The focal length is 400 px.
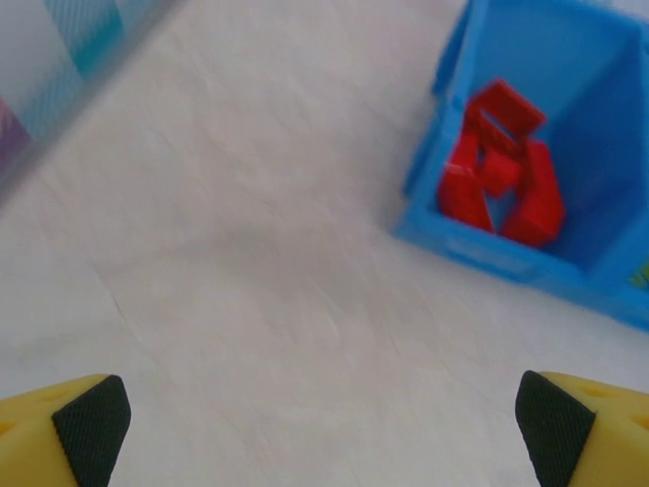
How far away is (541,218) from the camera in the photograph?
12.74 inches

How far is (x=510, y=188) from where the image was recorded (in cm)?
37.7

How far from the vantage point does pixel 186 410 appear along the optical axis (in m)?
0.27

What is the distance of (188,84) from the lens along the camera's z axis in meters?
0.39

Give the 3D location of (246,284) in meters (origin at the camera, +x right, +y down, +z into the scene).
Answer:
(-0.056, 0.031, 0.312)

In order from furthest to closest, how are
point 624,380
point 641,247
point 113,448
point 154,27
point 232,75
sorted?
1. point 154,27
2. point 232,75
3. point 624,380
4. point 641,247
5. point 113,448

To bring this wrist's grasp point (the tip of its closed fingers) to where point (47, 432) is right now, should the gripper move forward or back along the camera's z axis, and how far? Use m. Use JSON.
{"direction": "back", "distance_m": 0.026}

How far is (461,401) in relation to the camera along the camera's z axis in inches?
11.65

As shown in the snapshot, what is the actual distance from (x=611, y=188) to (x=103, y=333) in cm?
38.9

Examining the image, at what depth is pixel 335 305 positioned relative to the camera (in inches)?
12.35

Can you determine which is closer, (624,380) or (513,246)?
(513,246)

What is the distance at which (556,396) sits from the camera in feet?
0.26

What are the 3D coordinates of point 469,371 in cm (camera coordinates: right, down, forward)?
(11.6, 9.8, 30.5)

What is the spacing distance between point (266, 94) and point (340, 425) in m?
0.30

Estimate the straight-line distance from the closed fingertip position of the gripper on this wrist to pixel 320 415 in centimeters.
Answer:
20.6

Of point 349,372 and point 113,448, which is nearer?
point 113,448

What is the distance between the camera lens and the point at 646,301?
0.941 ft

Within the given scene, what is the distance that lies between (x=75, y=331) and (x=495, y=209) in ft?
1.18

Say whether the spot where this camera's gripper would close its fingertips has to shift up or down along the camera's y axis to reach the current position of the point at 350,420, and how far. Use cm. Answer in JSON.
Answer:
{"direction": "down", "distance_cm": 8.9}

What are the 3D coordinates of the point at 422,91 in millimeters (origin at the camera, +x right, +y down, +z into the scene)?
(110, -162, 420)

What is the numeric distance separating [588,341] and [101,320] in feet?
1.27

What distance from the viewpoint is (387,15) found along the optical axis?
464mm

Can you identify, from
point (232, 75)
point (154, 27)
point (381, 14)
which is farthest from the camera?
point (381, 14)

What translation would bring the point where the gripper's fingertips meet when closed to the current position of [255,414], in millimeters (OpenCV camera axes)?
(-45, 83, 183)

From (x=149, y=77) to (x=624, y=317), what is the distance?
0.47 metres

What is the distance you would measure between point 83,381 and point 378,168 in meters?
0.32
